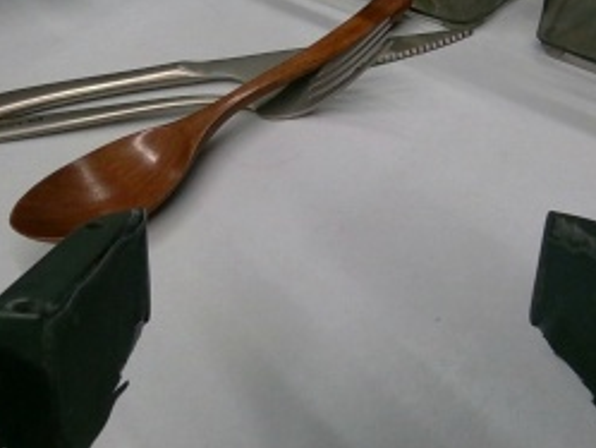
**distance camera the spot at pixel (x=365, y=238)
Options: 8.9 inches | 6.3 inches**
6.3 inches

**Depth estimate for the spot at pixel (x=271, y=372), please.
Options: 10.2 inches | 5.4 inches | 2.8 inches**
5.4 inches

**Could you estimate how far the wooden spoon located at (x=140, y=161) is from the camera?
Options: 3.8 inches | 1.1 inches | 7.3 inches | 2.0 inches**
7.3 inches

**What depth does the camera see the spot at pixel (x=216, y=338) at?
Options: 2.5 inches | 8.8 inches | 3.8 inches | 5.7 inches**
5.7 inches

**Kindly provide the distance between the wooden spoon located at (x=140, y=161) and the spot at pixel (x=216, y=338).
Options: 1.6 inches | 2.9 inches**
2.9 inches

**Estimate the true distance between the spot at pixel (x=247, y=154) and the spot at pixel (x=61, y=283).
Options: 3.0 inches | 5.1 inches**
5.1 inches

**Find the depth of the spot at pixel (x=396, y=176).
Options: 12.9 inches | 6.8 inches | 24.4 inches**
6.8 inches

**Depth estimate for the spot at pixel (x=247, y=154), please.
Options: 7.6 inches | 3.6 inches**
7.6 inches

